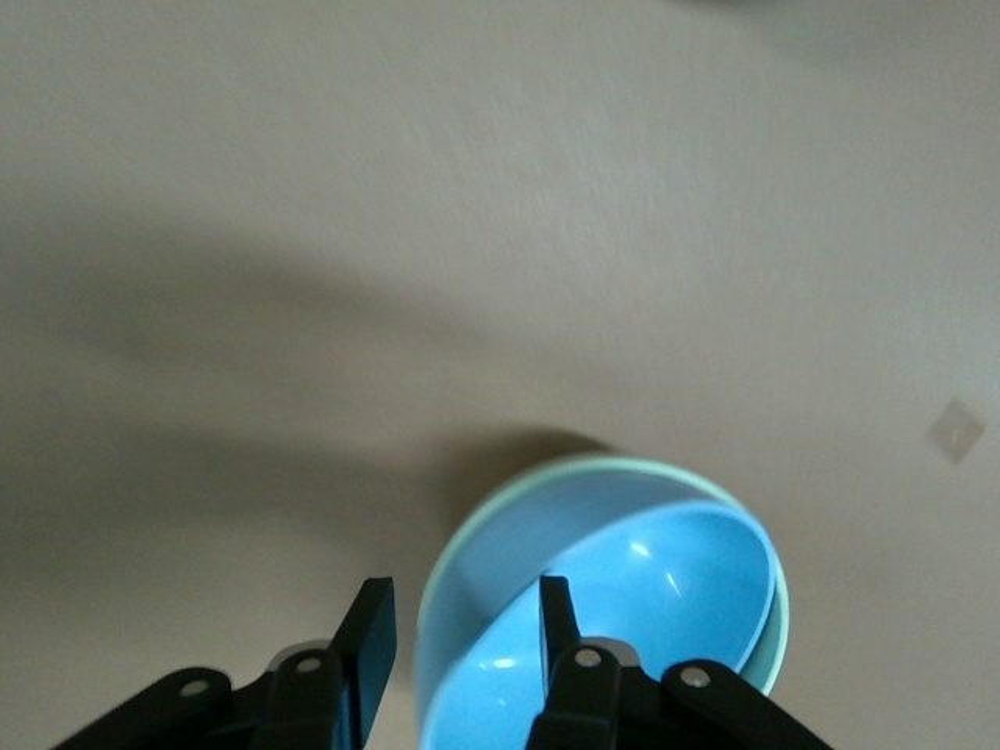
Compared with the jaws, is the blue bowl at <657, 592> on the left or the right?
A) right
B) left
A) right
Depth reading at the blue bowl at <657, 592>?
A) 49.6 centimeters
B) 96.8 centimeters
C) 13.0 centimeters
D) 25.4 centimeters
D) 25.4 centimeters
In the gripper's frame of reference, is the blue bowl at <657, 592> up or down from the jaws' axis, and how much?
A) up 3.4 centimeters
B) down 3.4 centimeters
B) down 3.4 centimeters
